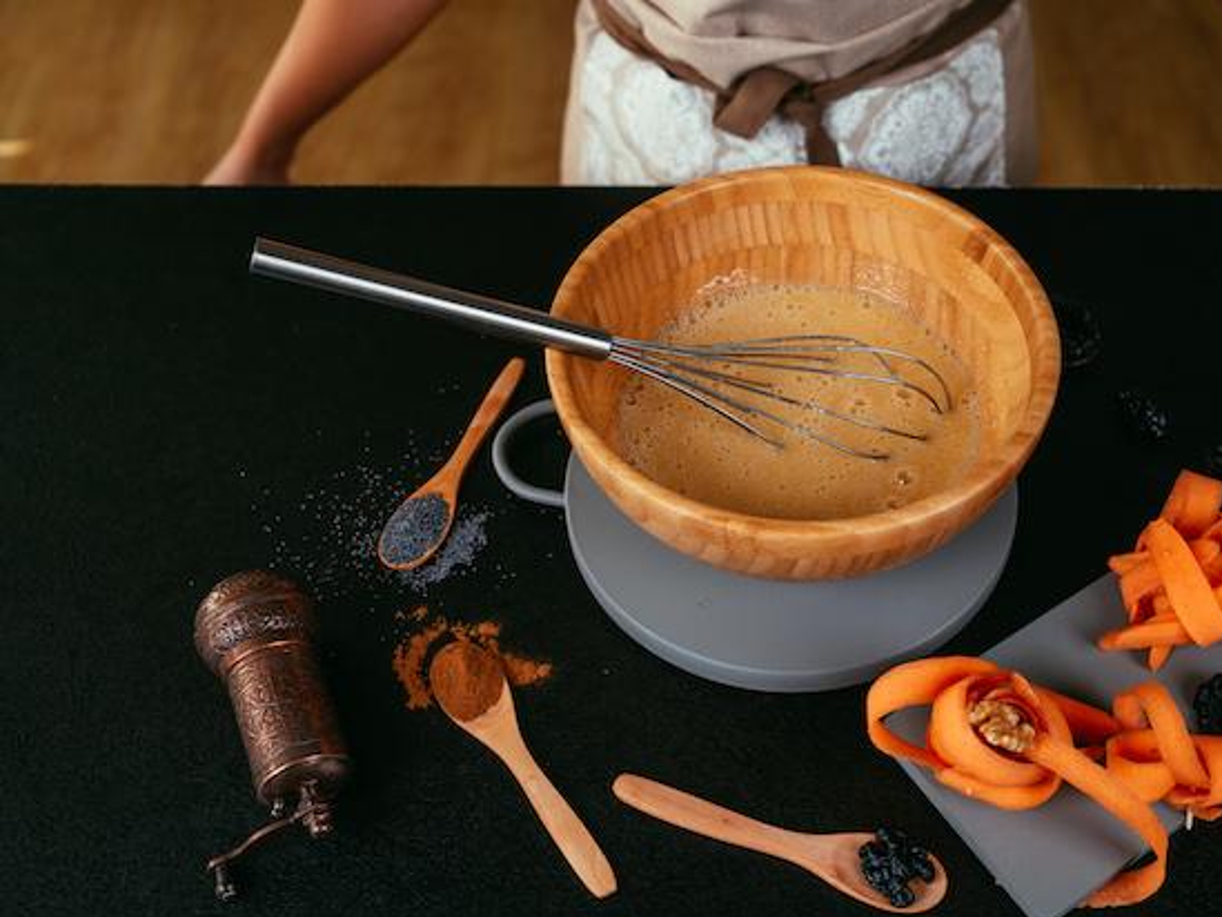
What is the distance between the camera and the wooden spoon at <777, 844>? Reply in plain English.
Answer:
The distance from the camera to the wooden spoon at <777, 844> is 65.2 cm.
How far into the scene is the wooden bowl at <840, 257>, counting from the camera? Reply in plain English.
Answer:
From where the picture was taken, the wooden bowl at <840, 257> is about 73.0 cm away.
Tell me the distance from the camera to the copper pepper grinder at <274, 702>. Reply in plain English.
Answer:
The copper pepper grinder at <274, 702> has a depth from the camera of 64.2 cm.
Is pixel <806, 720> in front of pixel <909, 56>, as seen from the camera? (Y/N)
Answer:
Y.
